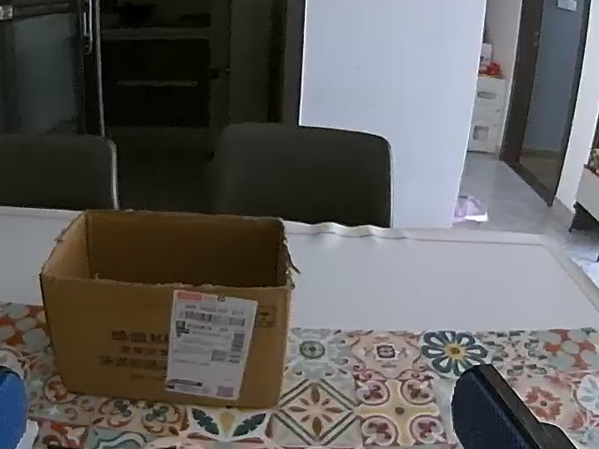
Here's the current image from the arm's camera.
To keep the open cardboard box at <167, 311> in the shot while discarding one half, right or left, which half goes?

Right

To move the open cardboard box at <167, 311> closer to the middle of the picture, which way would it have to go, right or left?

Right

